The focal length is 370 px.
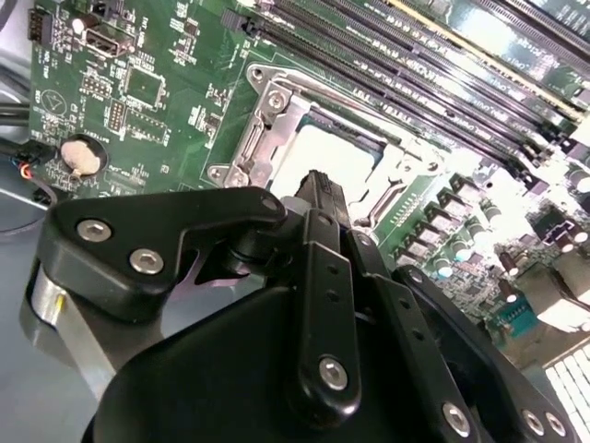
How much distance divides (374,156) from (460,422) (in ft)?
0.415

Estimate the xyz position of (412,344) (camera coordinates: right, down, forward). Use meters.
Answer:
(0.026, 0.028, 0.080)

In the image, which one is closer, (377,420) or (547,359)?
(377,420)

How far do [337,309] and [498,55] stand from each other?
5.21 inches

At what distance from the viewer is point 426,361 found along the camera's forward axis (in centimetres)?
7.7

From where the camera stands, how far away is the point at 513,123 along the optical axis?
0.533 ft

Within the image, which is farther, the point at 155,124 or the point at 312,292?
the point at 155,124

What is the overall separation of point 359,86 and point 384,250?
0.096m

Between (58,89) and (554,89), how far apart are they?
0.740 feet

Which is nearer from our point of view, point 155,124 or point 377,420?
point 377,420

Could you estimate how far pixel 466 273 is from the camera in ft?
0.715

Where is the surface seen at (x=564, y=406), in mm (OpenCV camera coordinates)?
(141, 98, 189)

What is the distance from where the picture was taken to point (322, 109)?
0.164 meters

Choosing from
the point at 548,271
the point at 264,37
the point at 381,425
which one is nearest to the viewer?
the point at 381,425

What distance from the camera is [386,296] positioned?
9.5 cm

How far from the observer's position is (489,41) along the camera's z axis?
145mm

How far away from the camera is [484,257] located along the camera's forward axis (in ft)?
0.691

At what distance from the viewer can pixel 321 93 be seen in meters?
0.161

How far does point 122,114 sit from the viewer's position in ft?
0.586

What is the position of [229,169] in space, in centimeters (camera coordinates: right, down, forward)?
(-3.3, -2.5, 18.6)

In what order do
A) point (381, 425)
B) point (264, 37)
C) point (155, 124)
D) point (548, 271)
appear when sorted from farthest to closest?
point (548, 271), point (155, 124), point (264, 37), point (381, 425)

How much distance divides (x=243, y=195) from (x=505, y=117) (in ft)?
0.413

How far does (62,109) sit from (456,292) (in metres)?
0.244
